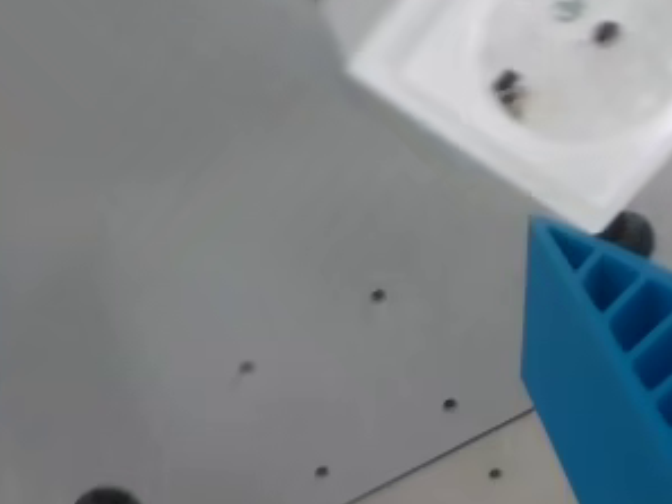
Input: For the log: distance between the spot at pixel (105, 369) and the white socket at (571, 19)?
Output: ~138 millimeters
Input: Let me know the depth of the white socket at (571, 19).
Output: ~261 millimeters
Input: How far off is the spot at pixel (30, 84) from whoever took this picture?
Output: ~290 millimeters
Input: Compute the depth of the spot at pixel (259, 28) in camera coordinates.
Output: ~290 millimeters
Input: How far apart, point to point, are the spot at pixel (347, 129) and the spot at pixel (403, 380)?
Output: ~68 millimeters
